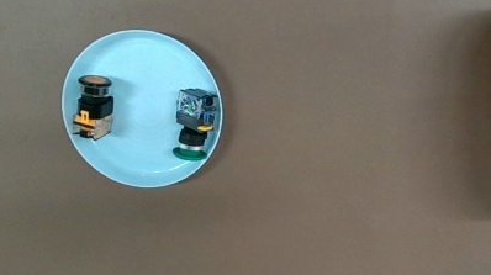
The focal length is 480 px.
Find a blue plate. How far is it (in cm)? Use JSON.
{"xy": [149, 67], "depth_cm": 55.8}
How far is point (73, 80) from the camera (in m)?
0.553
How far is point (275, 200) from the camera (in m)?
0.597
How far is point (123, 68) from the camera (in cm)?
55.8
